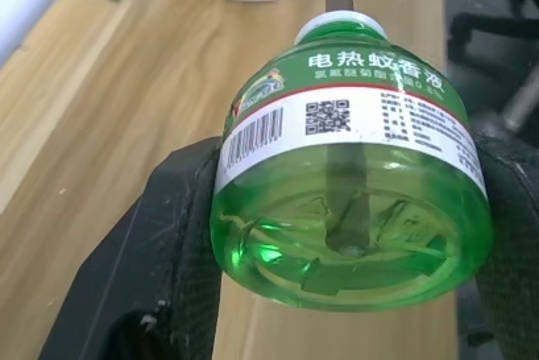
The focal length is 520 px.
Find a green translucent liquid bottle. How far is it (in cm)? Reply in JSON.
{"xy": [349, 207], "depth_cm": 7.1}
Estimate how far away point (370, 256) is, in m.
0.079
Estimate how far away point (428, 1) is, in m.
0.414
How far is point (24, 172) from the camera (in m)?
0.271
